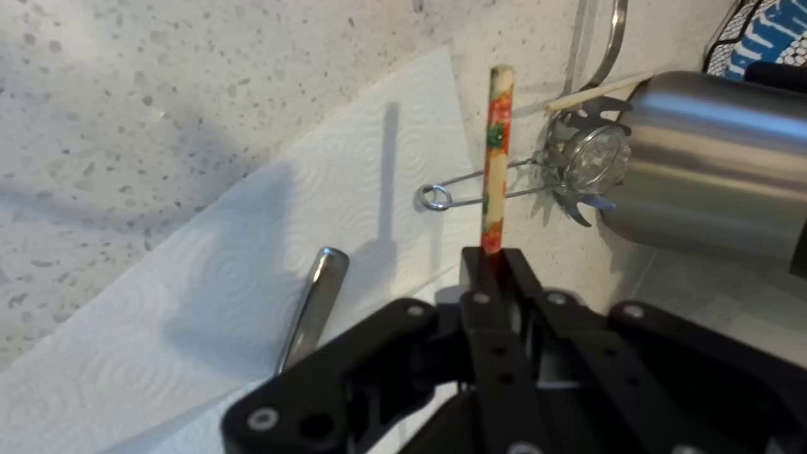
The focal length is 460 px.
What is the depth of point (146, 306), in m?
0.162
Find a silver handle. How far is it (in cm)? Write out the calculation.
Pixel: (315, 302)
Edges: (297, 308), (327, 319)
Span in the image = sqrt((327 - 297)^2 + (319 - 308)^2) = 32 px
Real span: about 1.5 cm
Depth = focal length * real span / span in the image = 460 * 1.5 / 32 = 21.6 cm
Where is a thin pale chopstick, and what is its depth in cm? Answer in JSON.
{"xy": [495, 158], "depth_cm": 15.5}
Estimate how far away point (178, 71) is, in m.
0.147
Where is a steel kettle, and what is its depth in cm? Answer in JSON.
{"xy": [706, 164], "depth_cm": 37.0}
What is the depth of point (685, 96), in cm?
38.3
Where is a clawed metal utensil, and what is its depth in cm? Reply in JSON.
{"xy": [586, 158], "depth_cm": 29.7}
